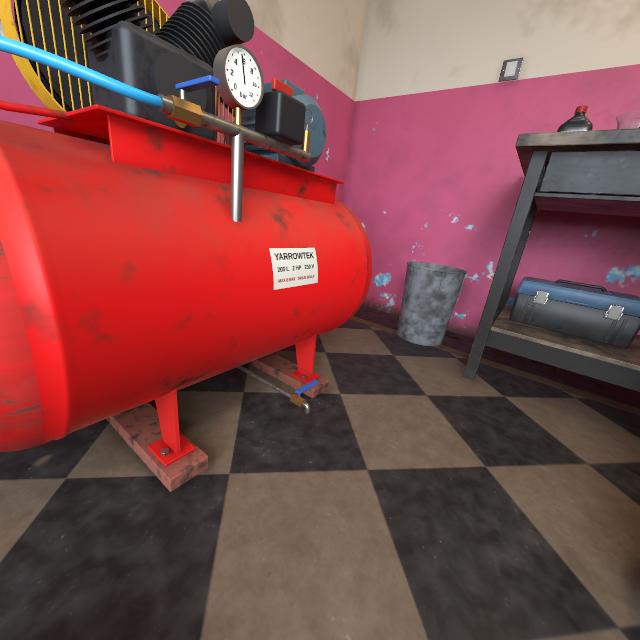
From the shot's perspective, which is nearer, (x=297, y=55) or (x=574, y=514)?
(x=574, y=514)

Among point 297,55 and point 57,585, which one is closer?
point 57,585

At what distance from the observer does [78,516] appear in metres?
0.546

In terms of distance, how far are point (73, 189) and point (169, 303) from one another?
7.35 inches

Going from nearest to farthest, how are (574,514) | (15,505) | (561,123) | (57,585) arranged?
1. (57,585)
2. (15,505)
3. (574,514)
4. (561,123)

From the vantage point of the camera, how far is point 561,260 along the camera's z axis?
145.1cm

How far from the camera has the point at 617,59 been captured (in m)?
1.219

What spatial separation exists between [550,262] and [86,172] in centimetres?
182.7

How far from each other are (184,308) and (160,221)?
0.459 feet

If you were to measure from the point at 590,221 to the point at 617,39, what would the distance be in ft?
2.338

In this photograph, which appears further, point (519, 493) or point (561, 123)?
point (561, 123)

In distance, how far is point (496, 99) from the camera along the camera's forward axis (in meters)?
1.477

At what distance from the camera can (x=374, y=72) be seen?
1796 millimetres

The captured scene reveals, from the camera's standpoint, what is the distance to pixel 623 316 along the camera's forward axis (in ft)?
3.506

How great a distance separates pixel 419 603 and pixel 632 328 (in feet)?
3.956

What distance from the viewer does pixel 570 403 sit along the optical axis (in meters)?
1.156

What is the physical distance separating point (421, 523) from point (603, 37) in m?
1.973

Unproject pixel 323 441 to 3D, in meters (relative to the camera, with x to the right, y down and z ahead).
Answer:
(0.010, 0.331, 0.803)

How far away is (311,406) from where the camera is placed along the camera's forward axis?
3.099 ft

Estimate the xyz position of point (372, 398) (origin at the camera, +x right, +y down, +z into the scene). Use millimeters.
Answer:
(183, 274, 1028)

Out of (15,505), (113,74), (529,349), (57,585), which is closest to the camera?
(57,585)

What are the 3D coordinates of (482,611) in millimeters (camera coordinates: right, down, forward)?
(265, 475, 480)

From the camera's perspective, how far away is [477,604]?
488 mm
